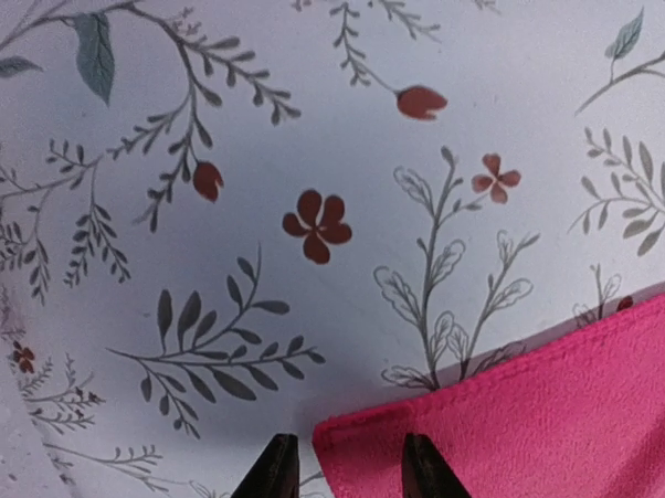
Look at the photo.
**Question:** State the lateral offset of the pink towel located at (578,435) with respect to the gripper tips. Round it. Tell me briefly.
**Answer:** From here, 0.07 metres right.

